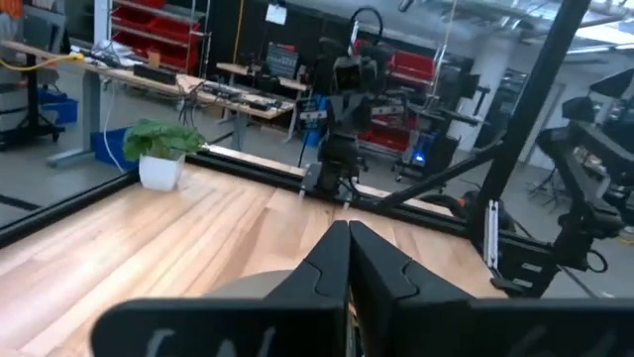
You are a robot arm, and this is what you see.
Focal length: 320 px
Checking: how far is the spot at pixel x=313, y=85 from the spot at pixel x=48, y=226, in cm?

Approximately 434.9 centimeters

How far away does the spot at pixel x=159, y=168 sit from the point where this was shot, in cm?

Approximately 58.3 centimeters

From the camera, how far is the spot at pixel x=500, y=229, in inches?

Approximately 31.2 inches

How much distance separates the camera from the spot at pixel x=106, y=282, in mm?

Approximately 369 millimeters

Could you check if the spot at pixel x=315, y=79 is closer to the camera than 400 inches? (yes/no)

Yes

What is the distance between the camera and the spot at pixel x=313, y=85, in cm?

Approximately 453.7 centimeters

